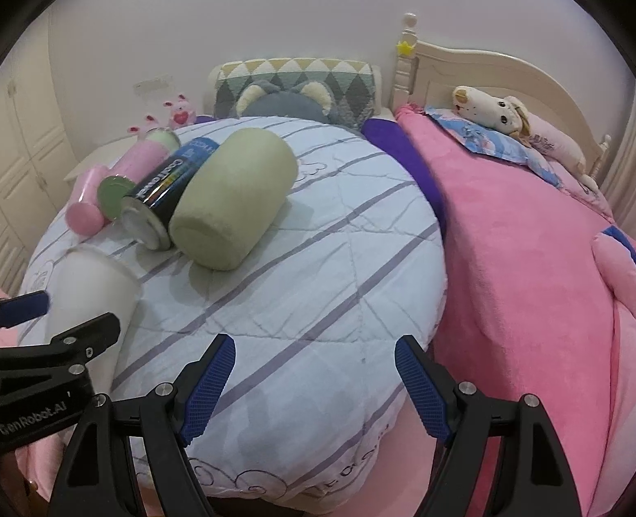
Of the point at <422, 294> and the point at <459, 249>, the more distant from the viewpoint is the point at <459, 249>.
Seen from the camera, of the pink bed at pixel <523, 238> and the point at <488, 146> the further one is the point at <488, 146>.
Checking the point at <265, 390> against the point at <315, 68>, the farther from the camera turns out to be the point at <315, 68>.
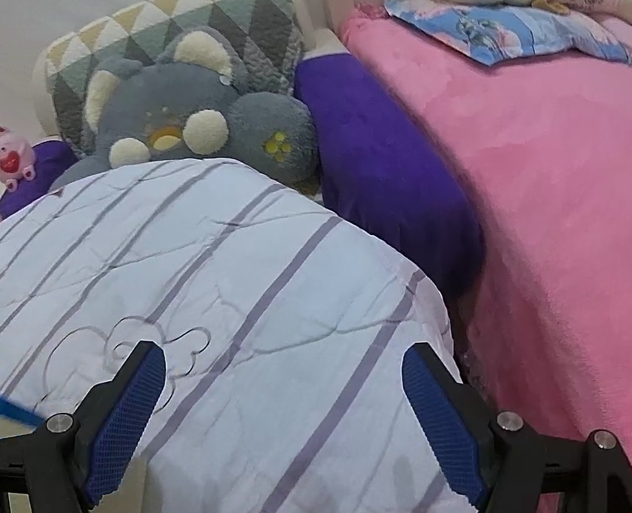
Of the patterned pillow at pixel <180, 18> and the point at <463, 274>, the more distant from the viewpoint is the patterned pillow at pixel <180, 18>.
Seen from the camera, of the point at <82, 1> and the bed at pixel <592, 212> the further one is the point at <82, 1>.
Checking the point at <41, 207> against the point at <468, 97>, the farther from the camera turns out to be the point at <468, 97>.
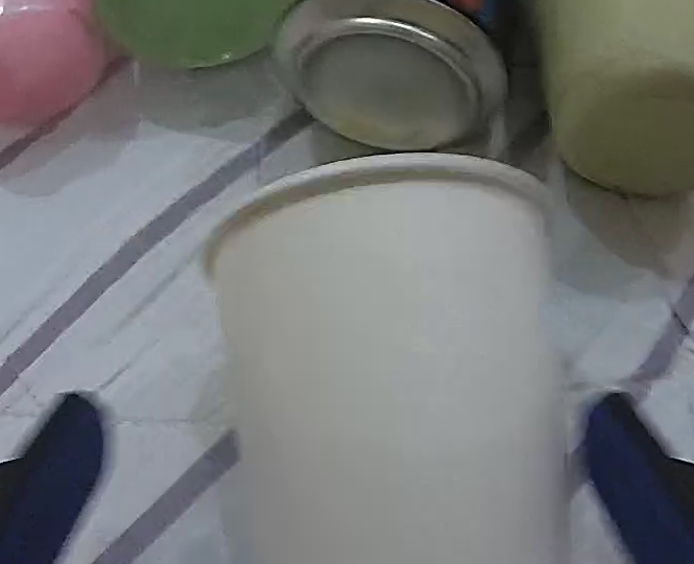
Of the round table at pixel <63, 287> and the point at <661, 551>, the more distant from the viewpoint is the round table at pixel <63, 287>.
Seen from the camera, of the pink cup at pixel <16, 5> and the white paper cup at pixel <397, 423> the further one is the pink cup.
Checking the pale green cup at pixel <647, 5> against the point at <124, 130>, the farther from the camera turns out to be the point at <124, 130>.
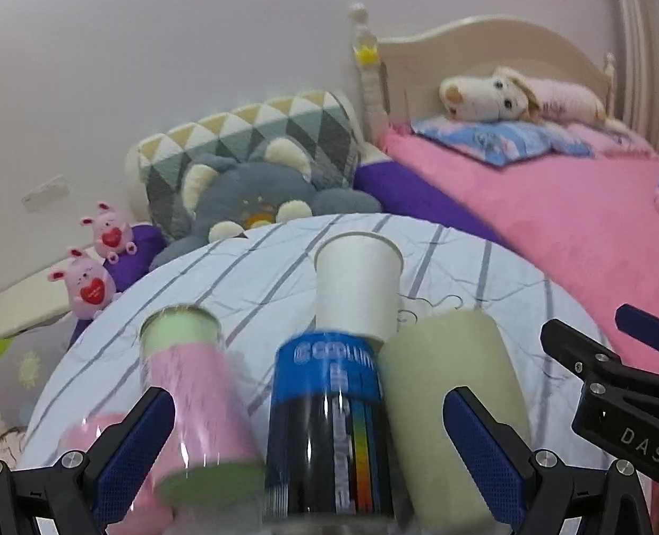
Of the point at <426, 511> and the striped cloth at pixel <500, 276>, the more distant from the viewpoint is the striped cloth at pixel <500, 276>.
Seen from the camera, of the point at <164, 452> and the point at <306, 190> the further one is the point at <306, 190>.
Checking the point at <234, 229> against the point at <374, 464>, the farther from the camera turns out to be the point at <234, 229>.
